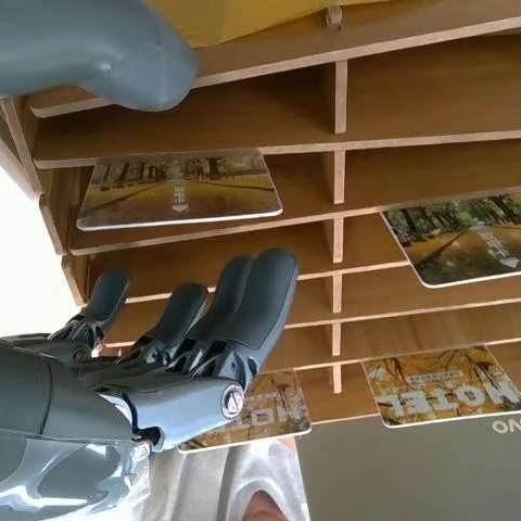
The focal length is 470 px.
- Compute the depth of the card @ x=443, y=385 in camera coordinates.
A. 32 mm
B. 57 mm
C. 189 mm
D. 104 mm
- C. 189 mm
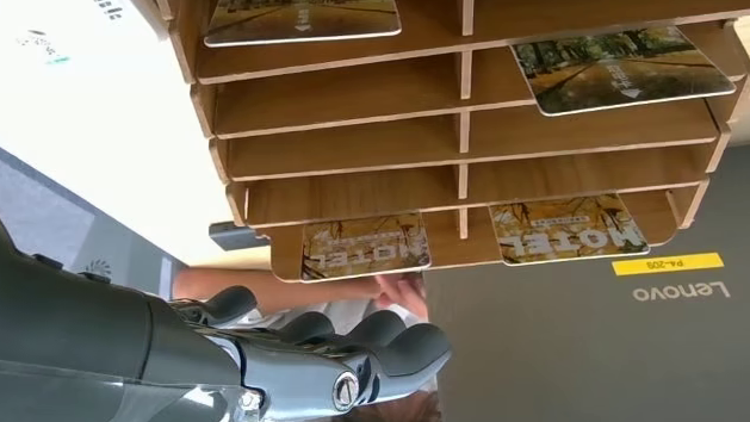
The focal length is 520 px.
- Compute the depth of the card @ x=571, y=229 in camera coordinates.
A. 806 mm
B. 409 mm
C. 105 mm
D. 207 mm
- D. 207 mm
